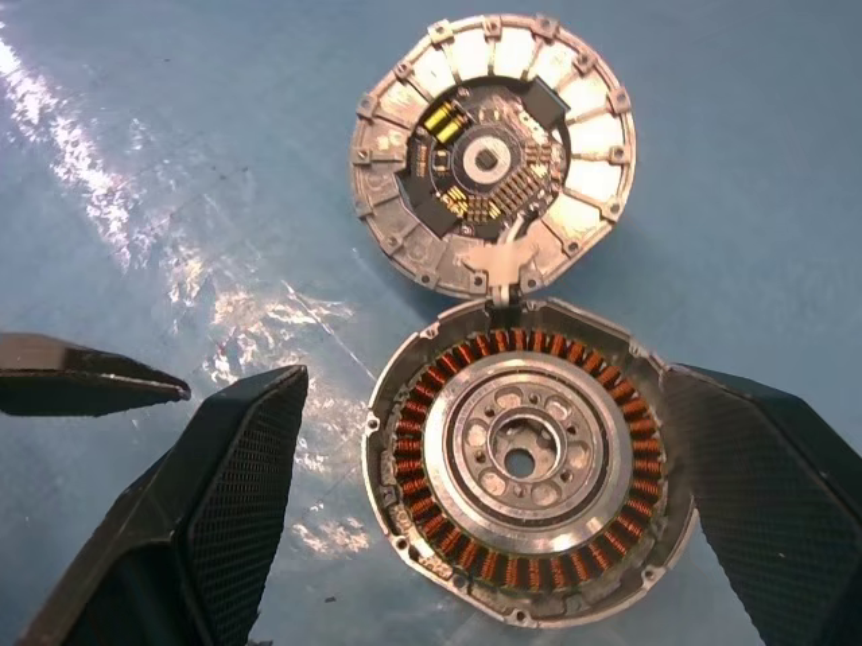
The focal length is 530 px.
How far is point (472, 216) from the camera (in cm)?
17.4
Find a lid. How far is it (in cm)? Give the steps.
Pixel: (492, 148)
Edges: (390, 259), (595, 54)
Span in pixels = √((595 - 390)² + (259 - 54)²) = 290 px
True span ≈ 8.9 cm
Distance = focal length · true span / span in pixels = 530 · 8.9 / 290 = 16.3 cm
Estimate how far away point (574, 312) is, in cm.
16.1
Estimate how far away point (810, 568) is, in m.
0.06
